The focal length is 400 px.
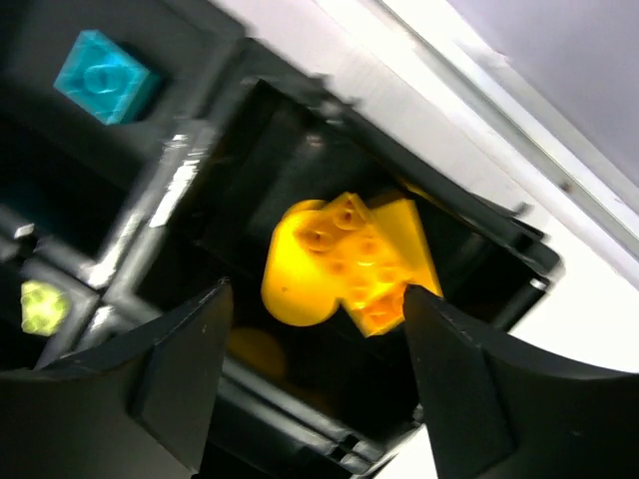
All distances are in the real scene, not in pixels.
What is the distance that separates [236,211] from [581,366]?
0.187 meters

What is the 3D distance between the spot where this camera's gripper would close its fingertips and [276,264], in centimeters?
5.5

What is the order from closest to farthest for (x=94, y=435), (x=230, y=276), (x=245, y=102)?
(x=94, y=435) → (x=245, y=102) → (x=230, y=276)

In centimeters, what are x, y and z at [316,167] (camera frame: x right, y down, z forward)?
(0.0, -3.9, 22.0)

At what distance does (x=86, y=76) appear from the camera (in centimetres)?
18.9

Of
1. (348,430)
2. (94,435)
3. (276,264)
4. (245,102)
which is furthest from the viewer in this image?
(276,264)

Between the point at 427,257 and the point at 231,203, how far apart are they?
113 mm

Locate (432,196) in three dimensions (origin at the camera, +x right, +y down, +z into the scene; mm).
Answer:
(44, -16, 149)

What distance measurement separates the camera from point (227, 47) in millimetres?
134

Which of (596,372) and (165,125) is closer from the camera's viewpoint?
(596,372)

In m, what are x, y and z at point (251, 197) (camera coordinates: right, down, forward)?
(-0.037, -0.023, 0.226)

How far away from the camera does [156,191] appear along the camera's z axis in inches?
5.79

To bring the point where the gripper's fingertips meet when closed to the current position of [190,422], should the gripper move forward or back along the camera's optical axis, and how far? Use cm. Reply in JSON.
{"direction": "back", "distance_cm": 4.4}

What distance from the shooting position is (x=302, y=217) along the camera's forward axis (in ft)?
0.624

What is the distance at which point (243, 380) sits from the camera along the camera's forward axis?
0.547 ft

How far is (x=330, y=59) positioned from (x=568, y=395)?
19.6 cm

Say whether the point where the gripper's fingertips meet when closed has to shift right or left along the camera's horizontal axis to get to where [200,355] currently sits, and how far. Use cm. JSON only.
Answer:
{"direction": "left", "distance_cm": 3.4}

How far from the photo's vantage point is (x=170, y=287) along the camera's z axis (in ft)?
0.590

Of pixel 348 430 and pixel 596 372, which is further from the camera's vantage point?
pixel 348 430

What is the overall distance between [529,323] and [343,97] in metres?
0.177

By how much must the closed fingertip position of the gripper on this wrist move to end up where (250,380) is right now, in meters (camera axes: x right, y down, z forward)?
(-0.028, 0.040, 0.017)

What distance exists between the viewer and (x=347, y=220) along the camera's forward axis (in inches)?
6.81

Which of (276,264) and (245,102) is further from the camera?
(276,264)

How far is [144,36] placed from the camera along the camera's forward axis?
0.667ft

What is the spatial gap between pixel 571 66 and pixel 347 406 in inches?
8.34

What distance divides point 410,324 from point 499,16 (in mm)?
173

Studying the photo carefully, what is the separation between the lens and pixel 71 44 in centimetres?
20.7
